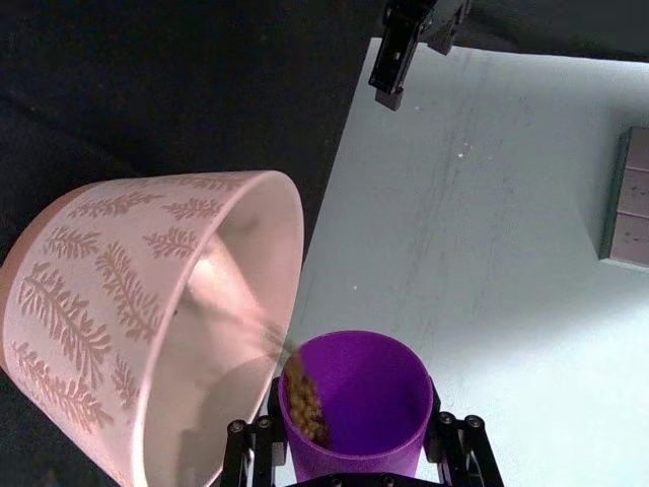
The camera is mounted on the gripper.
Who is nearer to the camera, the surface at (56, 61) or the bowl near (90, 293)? the bowl near (90, 293)
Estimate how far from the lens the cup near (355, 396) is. 16.6 centimetres
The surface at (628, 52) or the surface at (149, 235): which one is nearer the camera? the surface at (149, 235)
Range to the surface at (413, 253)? 79.9 centimetres
